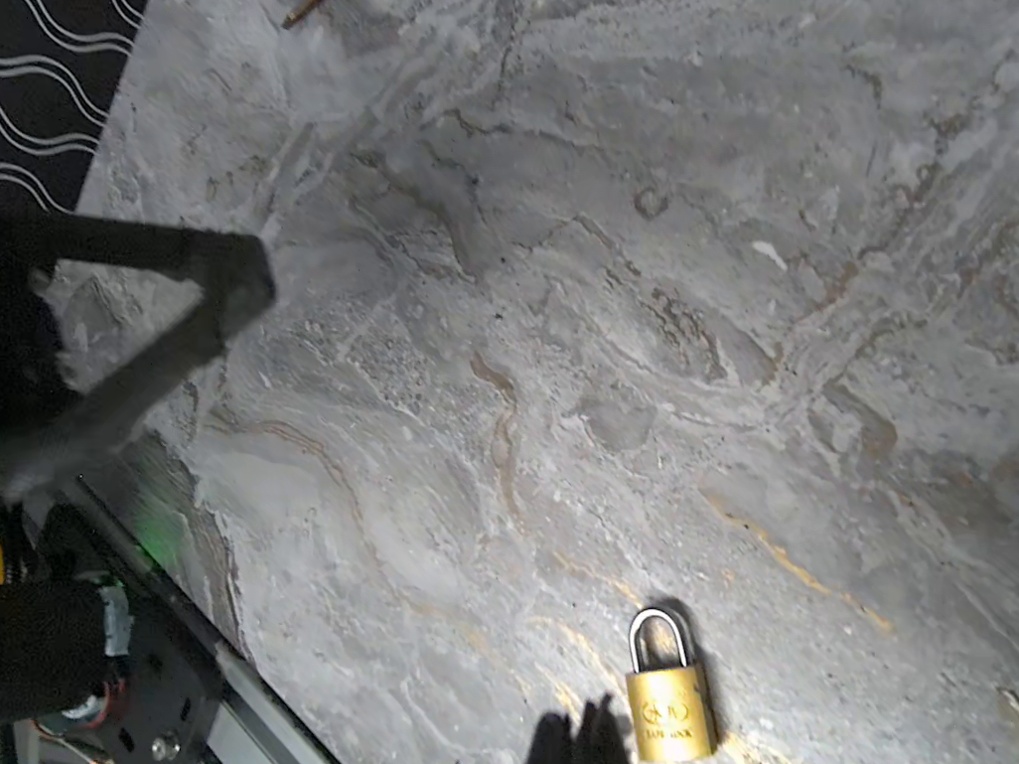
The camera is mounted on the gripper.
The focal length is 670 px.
Q: For a two-finger grasp, how wide is the brass padlock (centimeters)?
A: 2.5 centimetres.
Q: At what distance from the camera does the brass padlock appear (centimeters)?
A: 20.5 centimetres.
